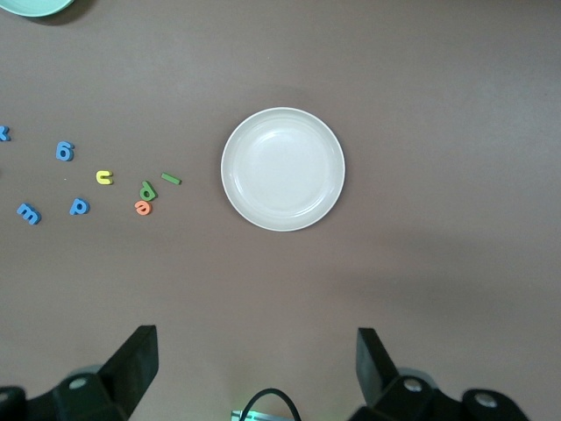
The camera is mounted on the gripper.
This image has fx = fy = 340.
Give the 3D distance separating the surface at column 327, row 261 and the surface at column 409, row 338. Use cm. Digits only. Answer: 21.1
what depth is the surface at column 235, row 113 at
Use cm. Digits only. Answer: 55.6
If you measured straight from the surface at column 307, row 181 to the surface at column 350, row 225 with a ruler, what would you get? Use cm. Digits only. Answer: 10.7
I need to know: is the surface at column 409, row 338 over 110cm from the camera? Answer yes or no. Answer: no
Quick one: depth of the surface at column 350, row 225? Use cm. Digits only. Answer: 58.0
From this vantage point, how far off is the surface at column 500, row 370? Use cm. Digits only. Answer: 61.4
